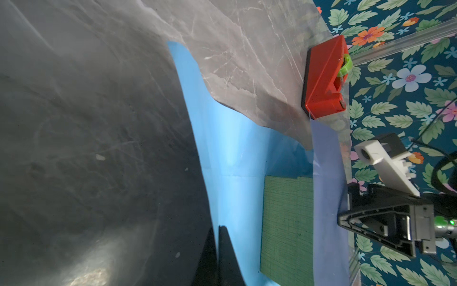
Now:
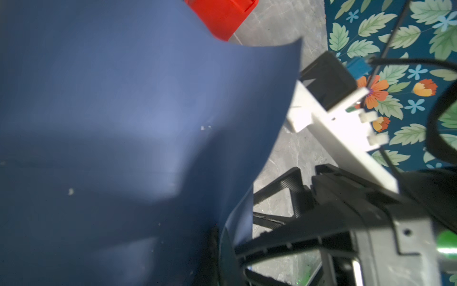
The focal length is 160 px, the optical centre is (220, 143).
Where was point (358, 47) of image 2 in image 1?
[370, 120]
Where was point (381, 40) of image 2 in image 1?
[386, 119]
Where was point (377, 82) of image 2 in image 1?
hidden
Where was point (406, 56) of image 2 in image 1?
[403, 133]
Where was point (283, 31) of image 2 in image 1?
hidden
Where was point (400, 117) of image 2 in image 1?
hidden
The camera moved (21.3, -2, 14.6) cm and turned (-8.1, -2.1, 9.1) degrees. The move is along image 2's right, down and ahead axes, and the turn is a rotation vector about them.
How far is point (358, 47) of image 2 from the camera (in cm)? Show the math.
Match in image 1: (370, 120)
Lens distortion: small, but non-square pixels can throw off triangulation
Depth by eye ≈ 45.3 cm
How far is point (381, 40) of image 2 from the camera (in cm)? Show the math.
Match in image 1: (386, 119)
Lens distortion: small, but non-square pixels can throw off triangulation
Depth by eye ≈ 41.9 cm
